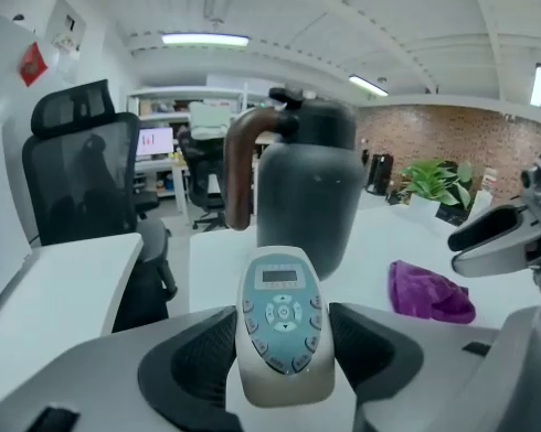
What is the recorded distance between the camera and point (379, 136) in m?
3.790

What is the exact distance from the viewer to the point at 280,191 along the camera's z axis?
173 millimetres

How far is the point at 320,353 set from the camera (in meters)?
0.086

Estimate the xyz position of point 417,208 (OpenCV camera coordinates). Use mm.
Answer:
(447, -26, 401)

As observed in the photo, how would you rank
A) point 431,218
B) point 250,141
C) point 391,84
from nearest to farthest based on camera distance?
1. point 250,141
2. point 431,218
3. point 391,84

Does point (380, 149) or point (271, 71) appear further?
point (380, 149)

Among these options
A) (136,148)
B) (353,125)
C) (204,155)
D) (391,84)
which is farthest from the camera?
(391,84)

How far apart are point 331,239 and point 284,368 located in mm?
142

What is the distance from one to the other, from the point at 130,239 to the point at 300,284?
32.7cm

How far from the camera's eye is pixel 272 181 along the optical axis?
177 millimetres

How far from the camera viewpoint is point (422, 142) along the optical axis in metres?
2.821

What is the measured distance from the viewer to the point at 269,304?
0.102 meters

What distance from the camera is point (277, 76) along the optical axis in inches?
118.72

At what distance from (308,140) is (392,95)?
5.318 m

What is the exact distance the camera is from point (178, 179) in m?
1.913

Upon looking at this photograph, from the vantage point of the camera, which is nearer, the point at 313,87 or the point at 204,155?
the point at 204,155

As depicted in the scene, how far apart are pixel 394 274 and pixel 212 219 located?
6.019ft

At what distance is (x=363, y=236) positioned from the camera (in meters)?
0.337

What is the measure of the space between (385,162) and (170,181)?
4740 millimetres

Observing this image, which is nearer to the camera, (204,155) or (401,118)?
(204,155)

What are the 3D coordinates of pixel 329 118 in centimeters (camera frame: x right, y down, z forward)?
(5.8, -10.0, 15.0)

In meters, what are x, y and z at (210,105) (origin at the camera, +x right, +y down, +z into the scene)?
(-0.446, -0.805, 1.069)
